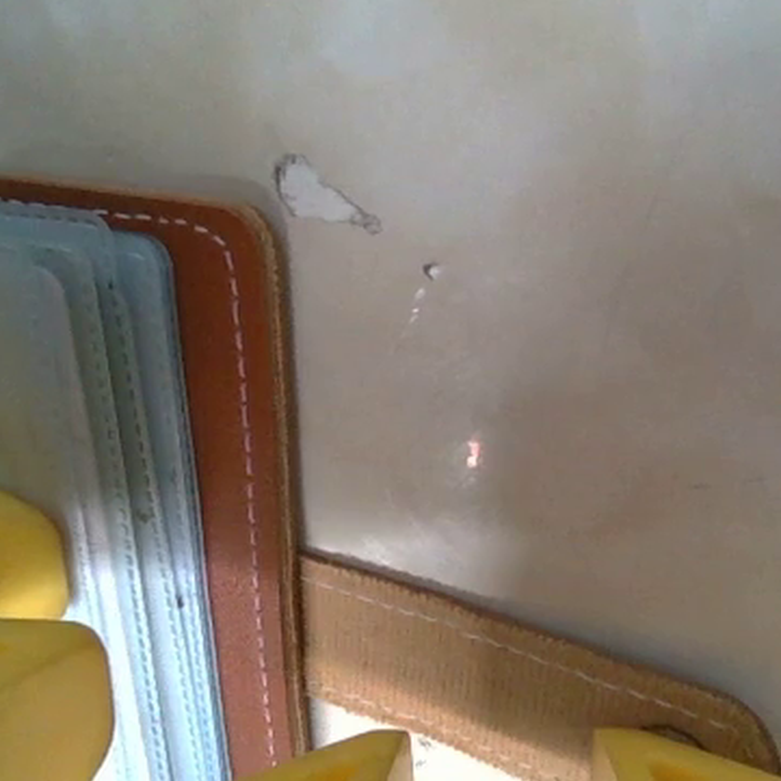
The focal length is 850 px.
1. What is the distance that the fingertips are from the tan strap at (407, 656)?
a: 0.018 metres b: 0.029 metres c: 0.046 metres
a
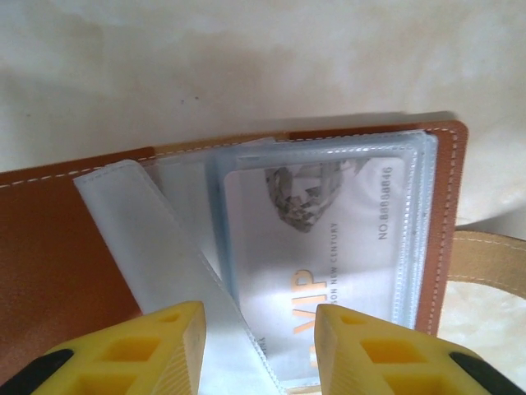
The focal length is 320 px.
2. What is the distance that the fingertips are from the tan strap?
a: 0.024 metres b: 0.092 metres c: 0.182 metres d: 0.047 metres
b
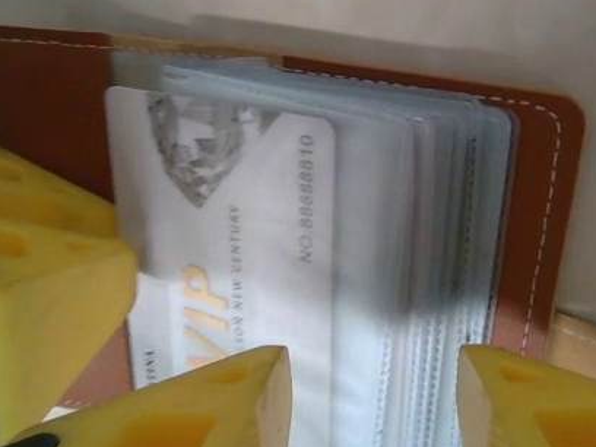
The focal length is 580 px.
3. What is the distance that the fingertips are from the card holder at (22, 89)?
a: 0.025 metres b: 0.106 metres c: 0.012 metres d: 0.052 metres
b
